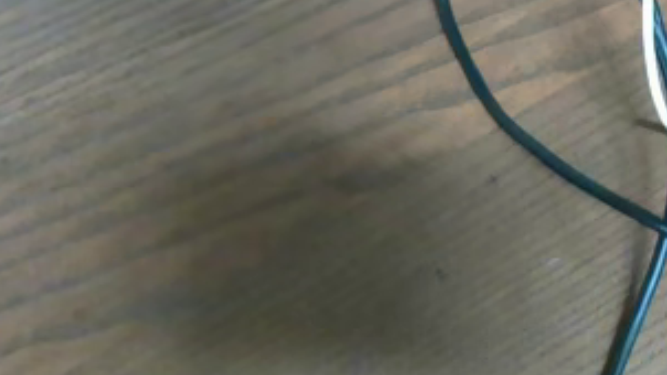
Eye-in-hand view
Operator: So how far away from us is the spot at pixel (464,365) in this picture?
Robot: 22.9 cm.
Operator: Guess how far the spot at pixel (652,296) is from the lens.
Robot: 22.5 cm.
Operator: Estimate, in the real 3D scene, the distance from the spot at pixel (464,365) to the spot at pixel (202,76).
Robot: 14.2 cm.
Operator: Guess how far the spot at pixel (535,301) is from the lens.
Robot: 23.3 cm.
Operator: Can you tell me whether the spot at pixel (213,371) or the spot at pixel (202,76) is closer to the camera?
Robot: The spot at pixel (213,371).
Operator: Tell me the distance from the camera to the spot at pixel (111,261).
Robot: 25.8 cm.
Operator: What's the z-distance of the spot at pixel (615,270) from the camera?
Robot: 23.3 cm.
